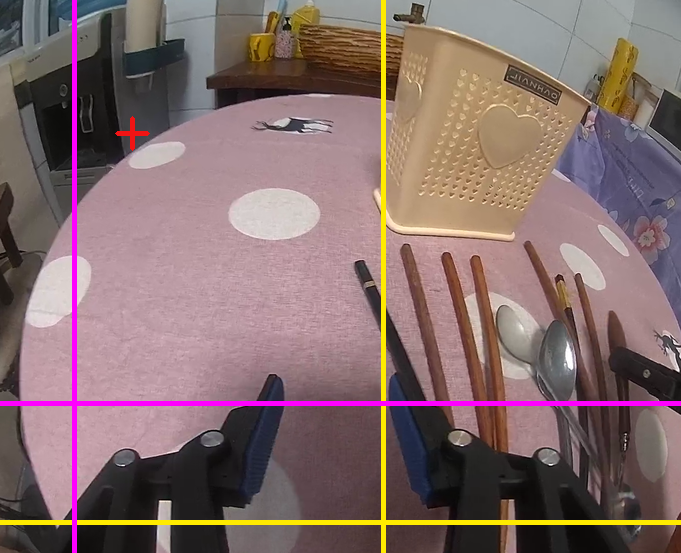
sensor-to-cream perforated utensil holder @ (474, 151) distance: 19cm
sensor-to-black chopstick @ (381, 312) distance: 18cm
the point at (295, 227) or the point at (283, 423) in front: The point at (283, 423)
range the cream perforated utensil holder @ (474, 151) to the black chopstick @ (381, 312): 13cm
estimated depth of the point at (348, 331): 17cm
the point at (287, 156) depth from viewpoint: 30cm
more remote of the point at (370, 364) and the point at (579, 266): The point at (579, 266)
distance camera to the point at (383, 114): 46cm
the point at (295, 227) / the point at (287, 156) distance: 12cm
